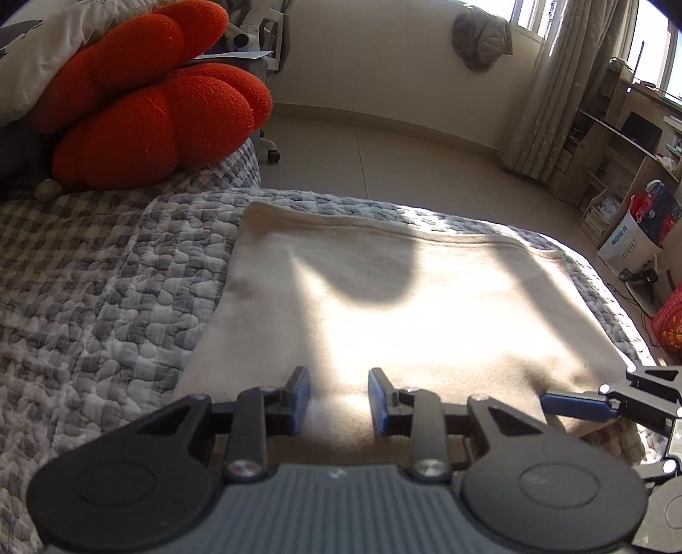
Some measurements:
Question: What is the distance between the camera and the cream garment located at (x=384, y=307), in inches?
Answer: 8.8in or so.

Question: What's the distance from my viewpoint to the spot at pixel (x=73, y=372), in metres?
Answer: Maybe 0.161m.

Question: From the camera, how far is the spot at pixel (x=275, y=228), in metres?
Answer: I'd say 0.275m.

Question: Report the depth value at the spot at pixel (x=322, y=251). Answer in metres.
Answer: I'd estimate 0.263m.

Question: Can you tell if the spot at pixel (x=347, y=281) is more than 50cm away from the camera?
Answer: No

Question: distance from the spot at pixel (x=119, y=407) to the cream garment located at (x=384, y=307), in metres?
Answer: approx 0.190m

